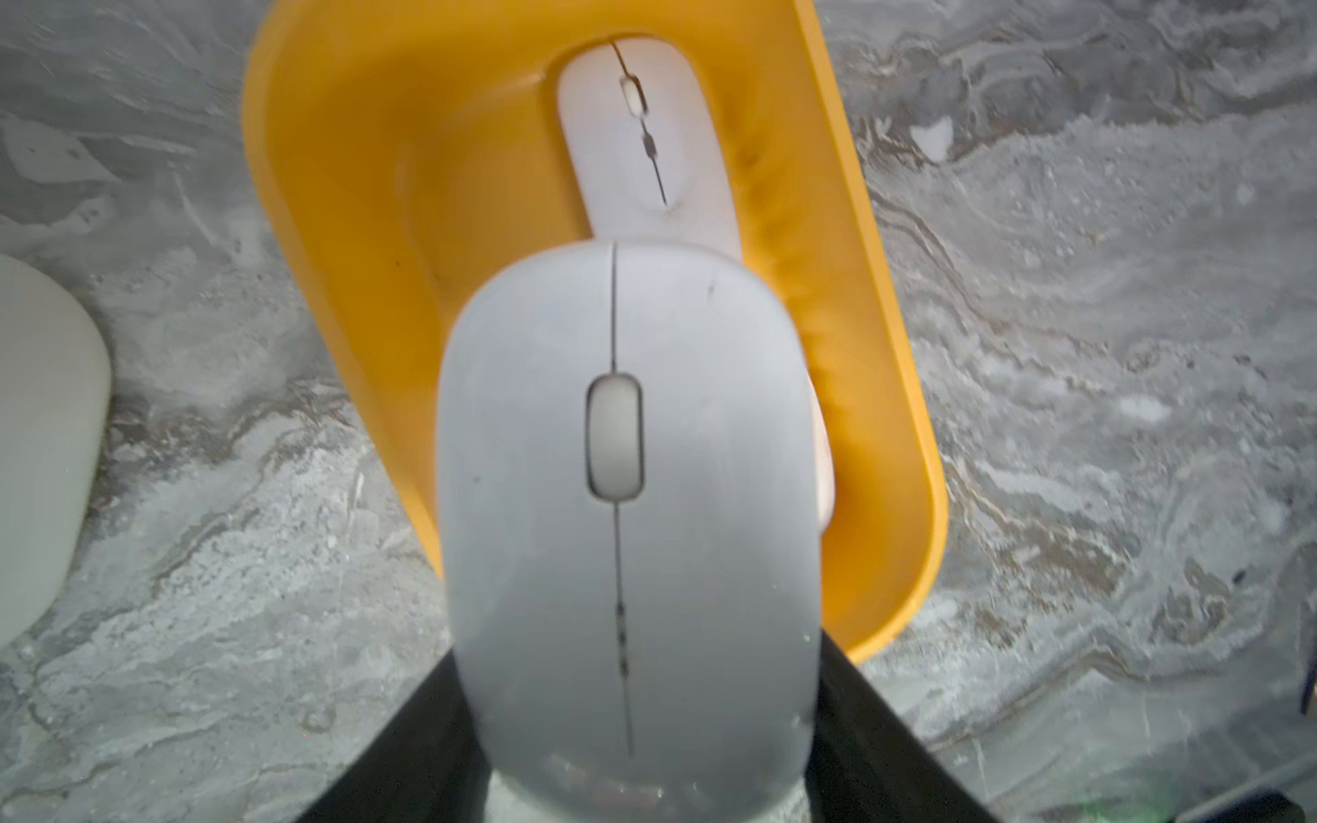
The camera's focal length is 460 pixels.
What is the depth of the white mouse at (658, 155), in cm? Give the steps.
Real size ~ 6.0 cm
Edge pixels: (577, 178), (717, 139)
Apparent size = sqrt((717 - 577)**2 + (178 - 139)**2) = 145 px
Depth = focal length * real size / apparent size = 460 * 6.0 / 145 = 19.0 cm
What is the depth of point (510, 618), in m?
0.067
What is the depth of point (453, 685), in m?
0.074
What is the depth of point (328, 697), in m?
0.205
